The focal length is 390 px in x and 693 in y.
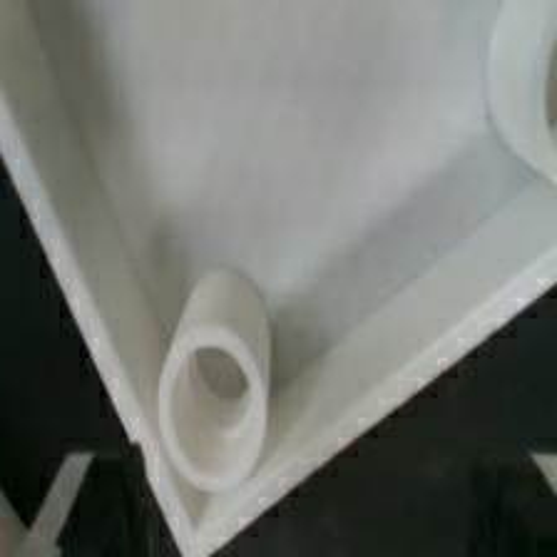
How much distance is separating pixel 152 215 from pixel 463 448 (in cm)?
12.9

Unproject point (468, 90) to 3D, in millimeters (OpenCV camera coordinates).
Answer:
(60, -34, 128)

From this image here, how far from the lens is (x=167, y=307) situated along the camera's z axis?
0.145 metres

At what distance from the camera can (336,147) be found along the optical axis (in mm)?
133

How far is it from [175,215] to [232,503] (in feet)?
0.198

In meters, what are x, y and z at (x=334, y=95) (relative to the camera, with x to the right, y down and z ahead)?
(0.017, -0.033, 0.129)

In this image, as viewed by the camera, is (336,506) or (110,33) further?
(336,506)

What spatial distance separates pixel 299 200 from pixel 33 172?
8.1cm

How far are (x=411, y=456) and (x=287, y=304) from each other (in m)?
0.062

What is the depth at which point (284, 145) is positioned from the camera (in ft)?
0.435

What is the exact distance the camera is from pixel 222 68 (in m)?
0.128

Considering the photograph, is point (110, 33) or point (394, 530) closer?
point (110, 33)

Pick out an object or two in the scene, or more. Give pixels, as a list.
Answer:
- round socket (220, 374)

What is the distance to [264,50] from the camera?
4.99 inches

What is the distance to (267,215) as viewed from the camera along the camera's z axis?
0.138m

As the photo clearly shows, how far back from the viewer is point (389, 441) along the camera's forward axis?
0.510ft

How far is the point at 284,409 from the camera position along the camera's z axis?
14.5 centimetres

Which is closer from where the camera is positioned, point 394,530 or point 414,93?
point 414,93
